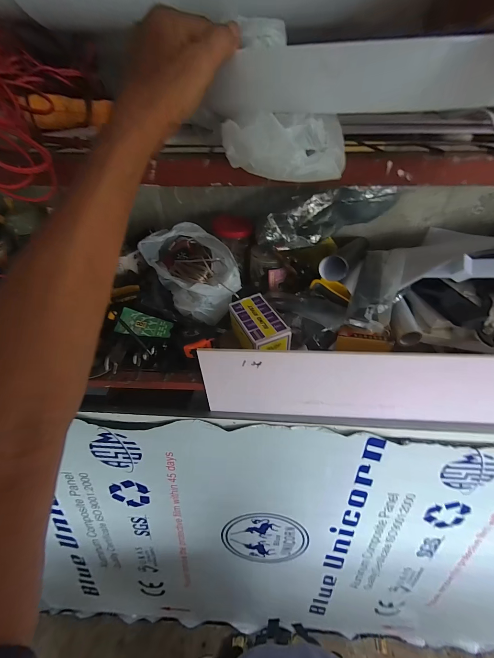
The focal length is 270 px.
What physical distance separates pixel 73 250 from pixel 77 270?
1.4cm

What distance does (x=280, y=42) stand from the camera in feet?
0.895

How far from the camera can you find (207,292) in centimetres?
57.6

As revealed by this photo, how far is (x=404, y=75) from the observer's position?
0.888 feet

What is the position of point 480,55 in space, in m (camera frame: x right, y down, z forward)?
(0.207, -0.242, 0.238)

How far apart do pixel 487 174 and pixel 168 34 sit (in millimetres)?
316

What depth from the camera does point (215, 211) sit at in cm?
77.3

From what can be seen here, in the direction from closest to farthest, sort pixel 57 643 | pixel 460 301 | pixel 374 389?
pixel 374 389 → pixel 460 301 → pixel 57 643

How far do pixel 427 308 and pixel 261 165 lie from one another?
561mm

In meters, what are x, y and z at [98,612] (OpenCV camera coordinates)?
(-0.564, 1.076, 1.019)

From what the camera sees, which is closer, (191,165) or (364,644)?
(191,165)

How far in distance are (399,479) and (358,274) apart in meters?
0.733

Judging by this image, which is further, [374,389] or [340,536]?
[340,536]

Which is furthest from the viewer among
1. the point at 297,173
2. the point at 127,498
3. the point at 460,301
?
the point at 127,498

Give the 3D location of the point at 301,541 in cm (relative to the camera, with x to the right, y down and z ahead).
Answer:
(15.3, 59.9, 75.7)

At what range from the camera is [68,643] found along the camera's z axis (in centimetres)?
97.0

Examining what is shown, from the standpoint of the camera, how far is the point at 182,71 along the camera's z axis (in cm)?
20.7

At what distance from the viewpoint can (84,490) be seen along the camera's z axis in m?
0.697

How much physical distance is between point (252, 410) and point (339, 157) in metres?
0.477

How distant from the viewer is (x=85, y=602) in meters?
1.016

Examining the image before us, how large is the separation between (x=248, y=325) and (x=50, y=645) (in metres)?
1.388

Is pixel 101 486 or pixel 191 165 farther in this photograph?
pixel 101 486

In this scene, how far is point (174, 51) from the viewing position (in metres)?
0.207
